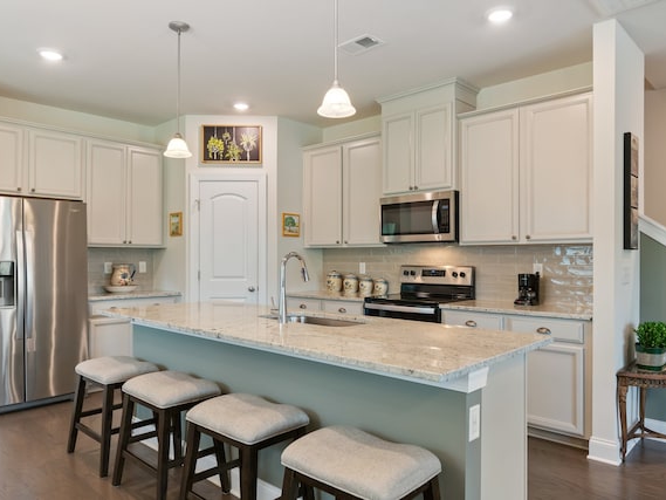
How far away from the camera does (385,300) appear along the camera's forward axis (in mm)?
4174

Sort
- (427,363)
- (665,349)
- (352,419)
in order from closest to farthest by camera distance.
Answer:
(427,363)
(352,419)
(665,349)

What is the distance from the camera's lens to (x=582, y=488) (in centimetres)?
267

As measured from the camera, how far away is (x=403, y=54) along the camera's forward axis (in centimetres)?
351

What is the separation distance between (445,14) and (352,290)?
272 centimetres

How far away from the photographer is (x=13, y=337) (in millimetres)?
3913

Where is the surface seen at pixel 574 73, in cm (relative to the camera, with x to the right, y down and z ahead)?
(180, -132, 376)

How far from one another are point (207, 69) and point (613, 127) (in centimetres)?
281

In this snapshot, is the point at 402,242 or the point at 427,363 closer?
the point at 427,363

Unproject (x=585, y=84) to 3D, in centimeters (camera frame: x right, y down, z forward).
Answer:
(186, -121, 370)

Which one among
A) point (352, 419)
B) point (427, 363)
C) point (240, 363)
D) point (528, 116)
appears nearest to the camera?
point (427, 363)

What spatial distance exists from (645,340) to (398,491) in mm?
2330

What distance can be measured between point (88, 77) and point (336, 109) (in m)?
2.62

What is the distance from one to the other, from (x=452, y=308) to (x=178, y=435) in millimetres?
2092

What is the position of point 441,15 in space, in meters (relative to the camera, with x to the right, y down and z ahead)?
(0.64, -1.38, 2.95)

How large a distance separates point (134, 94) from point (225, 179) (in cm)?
114

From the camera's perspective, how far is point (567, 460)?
3038 millimetres

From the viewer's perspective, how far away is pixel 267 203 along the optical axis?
5031mm

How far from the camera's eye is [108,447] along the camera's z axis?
2.76m

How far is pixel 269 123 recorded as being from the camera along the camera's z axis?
5062 mm

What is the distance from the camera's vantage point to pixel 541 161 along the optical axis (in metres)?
3.60

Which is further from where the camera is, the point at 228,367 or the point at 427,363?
the point at 228,367

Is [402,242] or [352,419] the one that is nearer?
[352,419]
